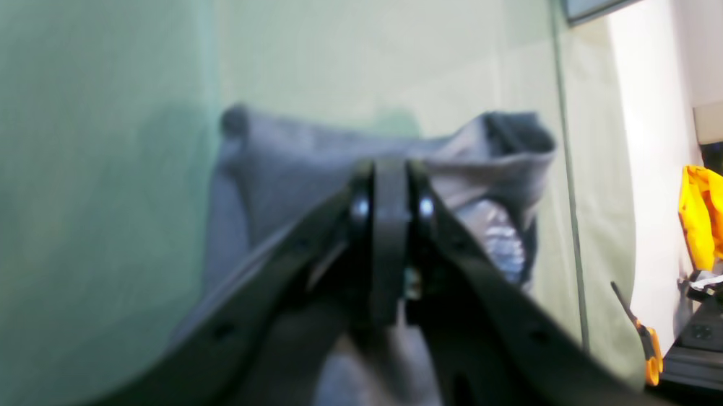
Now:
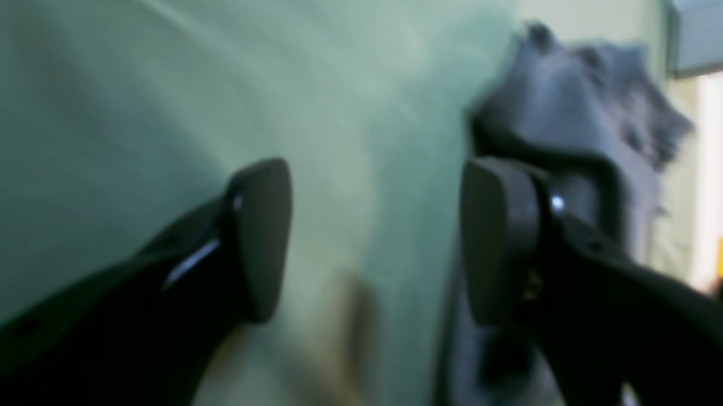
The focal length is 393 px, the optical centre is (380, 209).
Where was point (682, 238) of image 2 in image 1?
[622, 203]
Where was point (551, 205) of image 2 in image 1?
moved
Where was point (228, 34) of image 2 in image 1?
out of view
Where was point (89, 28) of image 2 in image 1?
out of view
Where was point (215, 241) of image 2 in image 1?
on the gripper
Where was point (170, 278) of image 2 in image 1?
on the gripper
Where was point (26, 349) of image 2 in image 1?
on the gripper
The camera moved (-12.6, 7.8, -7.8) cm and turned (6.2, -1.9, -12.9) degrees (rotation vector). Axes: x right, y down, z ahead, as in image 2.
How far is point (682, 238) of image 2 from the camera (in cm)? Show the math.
Same point in image 1: (622, 203)
Lens distortion: small
Without the rotation = (622, 203) rotated by (-6.2, 1.9, 12.9) degrees = (633, 303)
Shift in y = 303 − 238 = 65 px
Pixels from centre = 303 − 209 = 94 px
Depth = (focal length × move down − pixels from centre × move ahead) ÷ shift = (393 × 7.8 − 94 × (-7.8)) ÷ 65 = (3065.4 − (-733.2)) ÷ 65 = 3798.6 ÷ 65 = 58.4 cm
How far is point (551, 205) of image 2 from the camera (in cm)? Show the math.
Same point in image 1: it moved, so can't triangulate
Depth ≈ 8.5 cm
